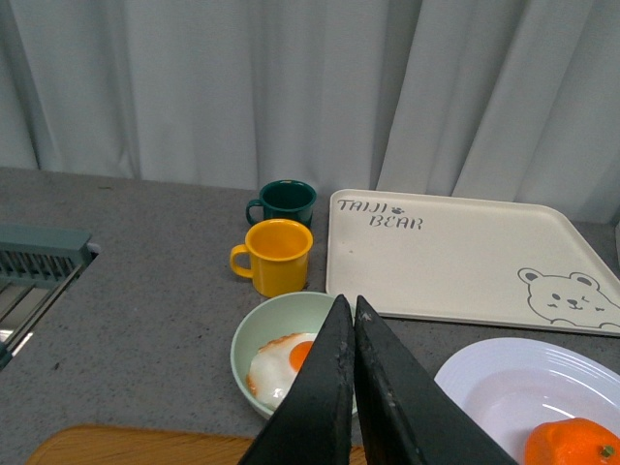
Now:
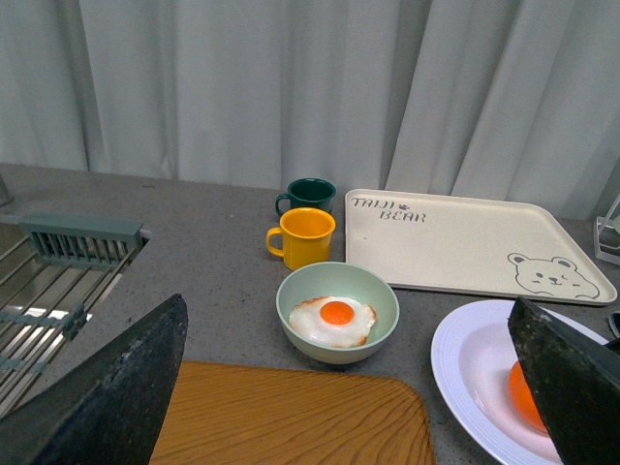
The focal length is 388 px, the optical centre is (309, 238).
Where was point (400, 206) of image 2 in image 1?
[393, 210]
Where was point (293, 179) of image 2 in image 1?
[268, 181]
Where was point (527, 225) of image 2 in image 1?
[539, 231]
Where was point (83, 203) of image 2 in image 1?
[26, 210]
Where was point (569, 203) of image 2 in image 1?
[588, 205]
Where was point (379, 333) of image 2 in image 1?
hidden
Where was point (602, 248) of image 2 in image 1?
out of view
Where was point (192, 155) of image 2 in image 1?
[154, 152]
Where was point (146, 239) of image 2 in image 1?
[95, 254]
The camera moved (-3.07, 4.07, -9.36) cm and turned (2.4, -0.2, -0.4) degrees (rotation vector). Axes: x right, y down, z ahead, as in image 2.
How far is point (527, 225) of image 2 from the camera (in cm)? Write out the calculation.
Match in image 1: (539, 231)
Lens distortion: small
Without the rotation = (539, 231) rotated by (-2.4, 0.2, 0.4) degrees = (541, 249)
Disparity in y = 249 - 225 = 24 px
Pixels from centre = 249 - 238 = 11 px
Depth = (focal length × move down - pixels from centre × move ahead) / disparity = (388 × 4.07 - 11 × (-9.36)) / 24 = (1579.16 - (-102.96)) / 24 = 1682.12 / 24 = 70.1 cm
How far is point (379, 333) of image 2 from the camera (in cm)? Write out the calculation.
Match in image 1: hidden, so can't triangulate
Depth ≈ 42.7 cm
